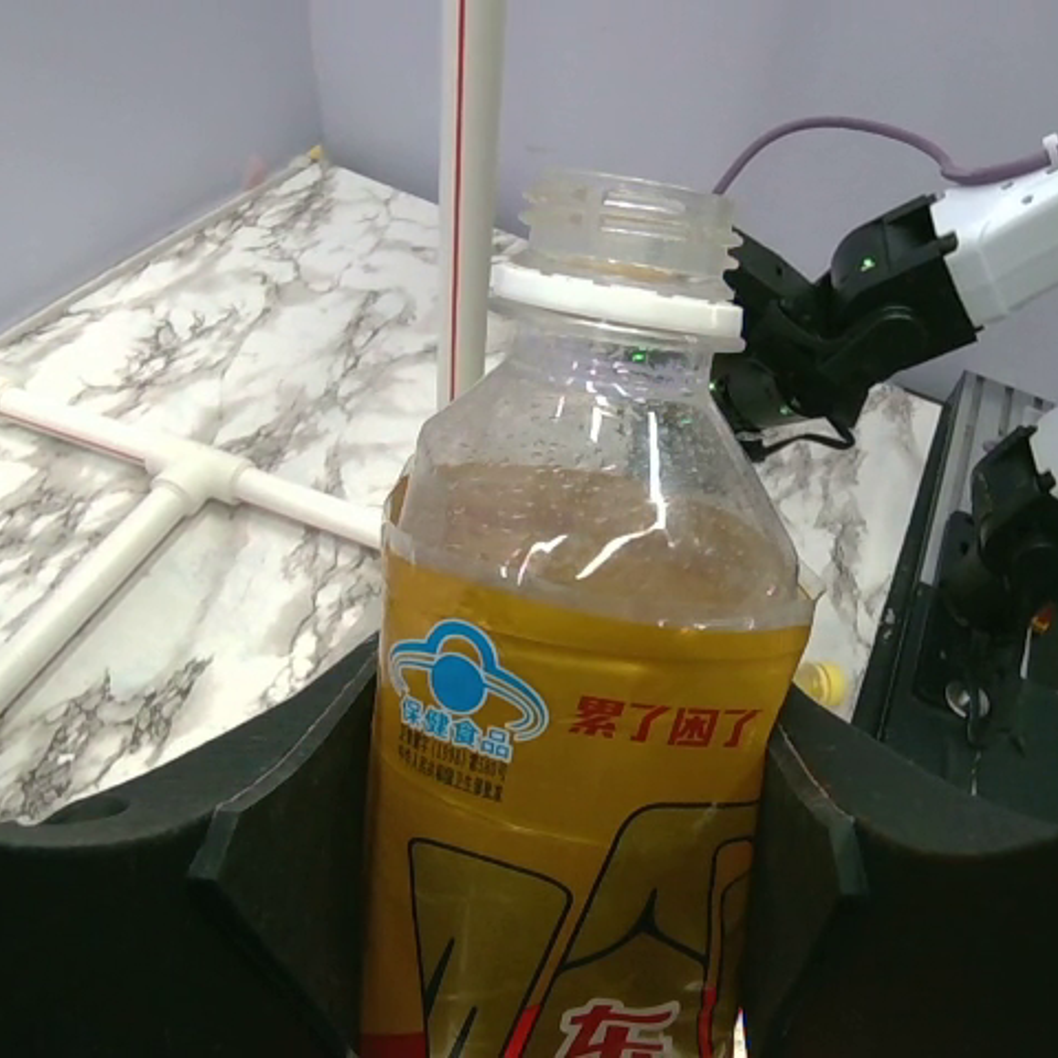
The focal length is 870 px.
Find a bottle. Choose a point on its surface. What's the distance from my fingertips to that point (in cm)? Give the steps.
Where the fingertips would meet: pixel (560, 649), depth ≈ 14.9 cm
Bottle: pixel (596, 616), depth ≈ 8.8 cm
Ahead = object depth − fingertip depth = 8.8 − 14.9 = -6.1 cm
Right of the fingertips ≈ 0.6 cm
Down from the fingertips ≈ -1.1 cm
Total distance = √(ahead² + right² + down²) = √((-6.1)² + 0.6² + (-1.1)²) = 6.2 cm
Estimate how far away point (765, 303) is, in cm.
46.3
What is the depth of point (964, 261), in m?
0.420
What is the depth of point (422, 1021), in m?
0.105
